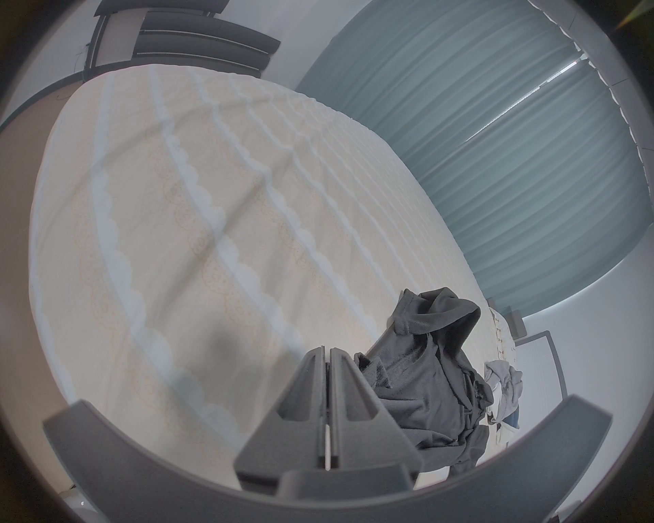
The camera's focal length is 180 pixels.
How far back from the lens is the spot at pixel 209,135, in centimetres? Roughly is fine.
I'd say 15 cm.
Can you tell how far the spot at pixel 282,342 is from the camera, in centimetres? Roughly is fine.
The depth is 12 cm.
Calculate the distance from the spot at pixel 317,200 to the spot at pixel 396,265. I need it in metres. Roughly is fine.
Best guess: 0.16 m.
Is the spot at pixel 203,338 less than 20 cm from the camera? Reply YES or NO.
YES
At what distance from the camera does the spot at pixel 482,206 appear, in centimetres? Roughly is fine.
It's 108 cm away.
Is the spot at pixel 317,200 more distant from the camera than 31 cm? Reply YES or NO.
NO
